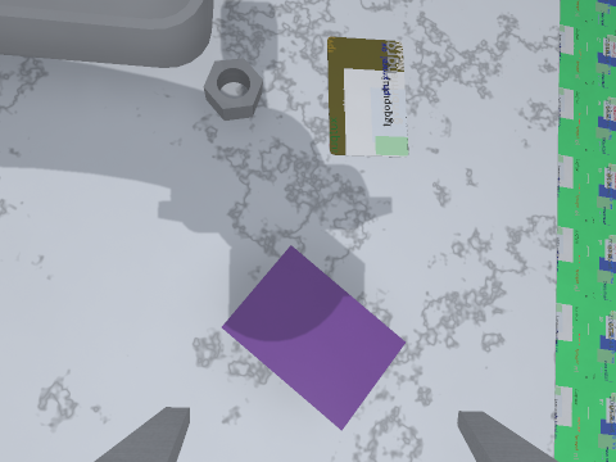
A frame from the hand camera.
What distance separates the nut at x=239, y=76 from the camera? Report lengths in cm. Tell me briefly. The z-distance from the camera to the nut at x=239, y=76 is 26.4 cm.
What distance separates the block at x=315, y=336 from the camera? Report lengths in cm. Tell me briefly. The z-distance from the camera to the block at x=315, y=336 is 18.1 cm.
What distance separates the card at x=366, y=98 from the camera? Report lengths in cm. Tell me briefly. The z-distance from the camera to the card at x=366, y=98 is 28.2 cm.
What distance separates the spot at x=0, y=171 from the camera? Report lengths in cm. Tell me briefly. The z-distance from the camera to the spot at x=0, y=171 is 24.0 cm.
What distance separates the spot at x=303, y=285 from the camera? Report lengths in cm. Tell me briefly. The z-distance from the camera to the spot at x=303, y=285 is 18.4 cm.
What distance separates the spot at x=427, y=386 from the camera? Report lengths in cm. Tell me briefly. The z-distance from the camera to the spot at x=427, y=386 is 25.5 cm.
